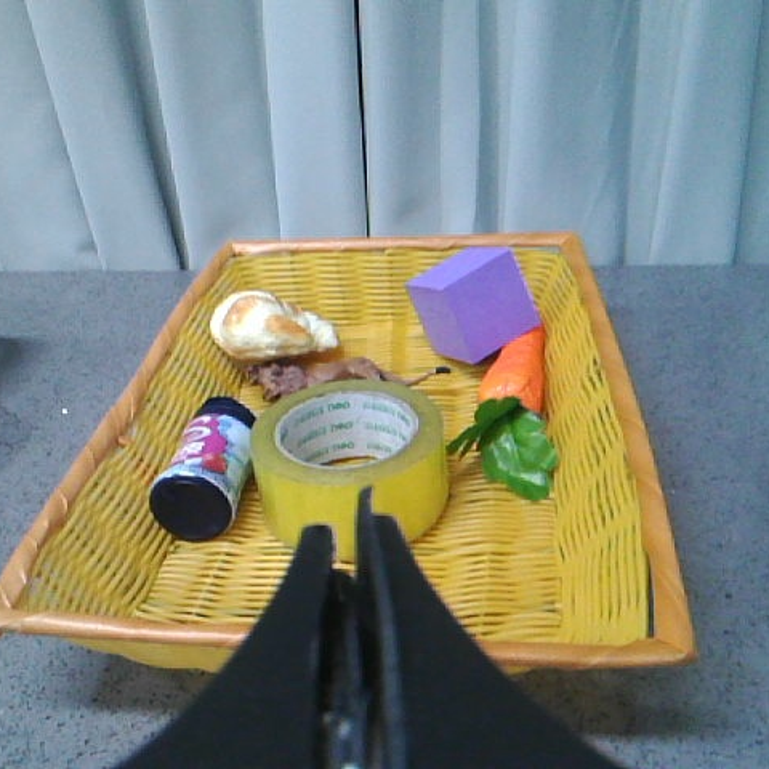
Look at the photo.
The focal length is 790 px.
In a sideways sweep starting at the far right edge of the camera view, does the gripper line up with the carrot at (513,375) after or before its current spot? Before.
Viewing this image upside down (turned, not mirrored), which side of the carrot is the tape on, right or left? Right.
